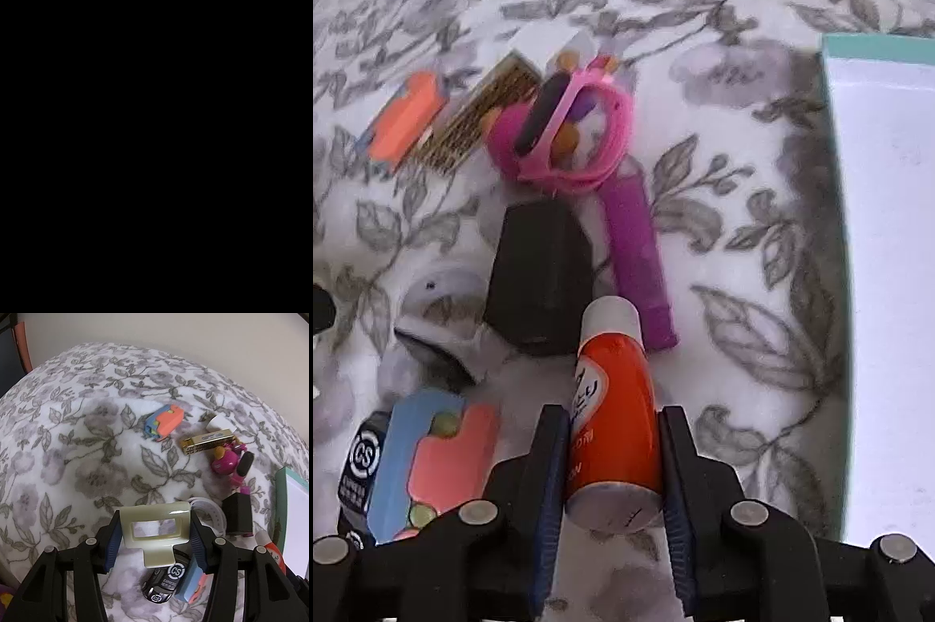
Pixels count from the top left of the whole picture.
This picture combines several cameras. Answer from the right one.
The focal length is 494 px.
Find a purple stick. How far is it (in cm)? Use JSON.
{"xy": [638, 253], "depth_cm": 20.0}
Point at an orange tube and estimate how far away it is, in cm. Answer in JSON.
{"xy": [614, 422], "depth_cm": 10.4}
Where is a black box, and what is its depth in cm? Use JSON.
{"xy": [536, 286], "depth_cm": 16.9}
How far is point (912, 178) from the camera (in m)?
0.184
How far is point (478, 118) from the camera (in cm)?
24.2
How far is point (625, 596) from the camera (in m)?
0.153
